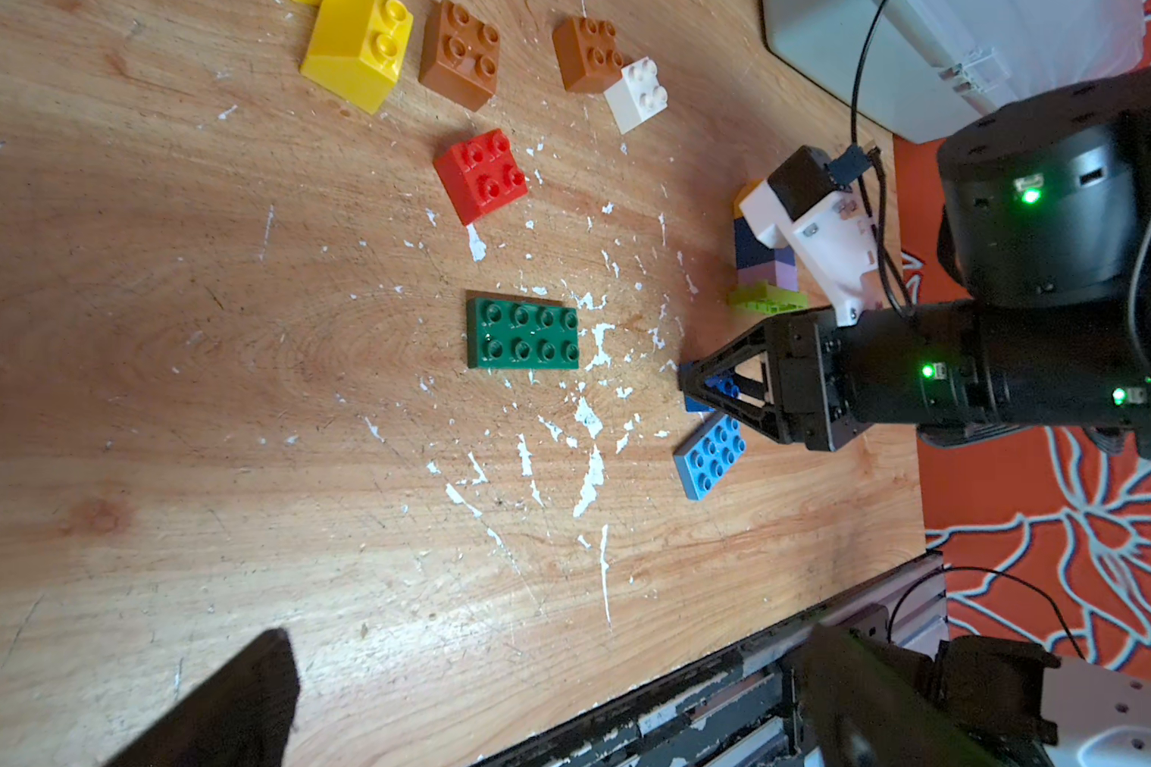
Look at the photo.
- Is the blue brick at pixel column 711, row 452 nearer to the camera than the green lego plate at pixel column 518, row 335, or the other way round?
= green lego plate
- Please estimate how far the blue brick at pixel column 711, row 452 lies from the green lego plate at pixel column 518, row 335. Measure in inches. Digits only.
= 6.6
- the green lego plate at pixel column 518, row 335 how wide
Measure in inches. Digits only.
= 1.2
